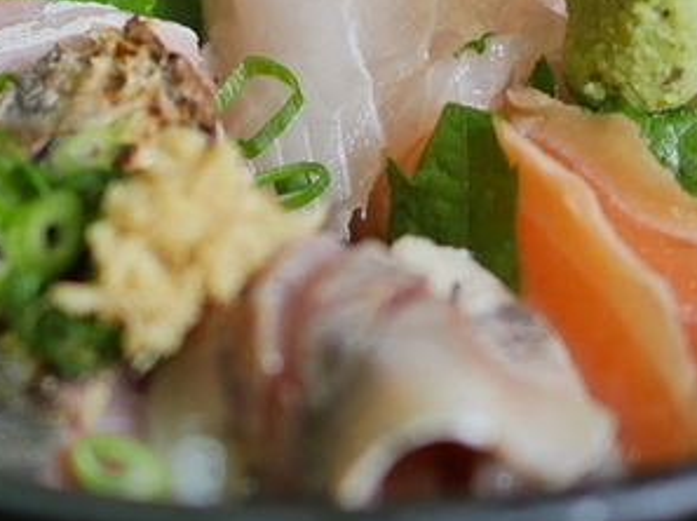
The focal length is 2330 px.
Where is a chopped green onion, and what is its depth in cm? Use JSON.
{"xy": [280, 116], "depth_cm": 27.5}
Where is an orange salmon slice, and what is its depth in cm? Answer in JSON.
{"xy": [693, 275], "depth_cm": 25.4}
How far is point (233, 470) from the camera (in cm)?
23.1
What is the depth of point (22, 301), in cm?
23.6
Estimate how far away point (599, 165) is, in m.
0.262
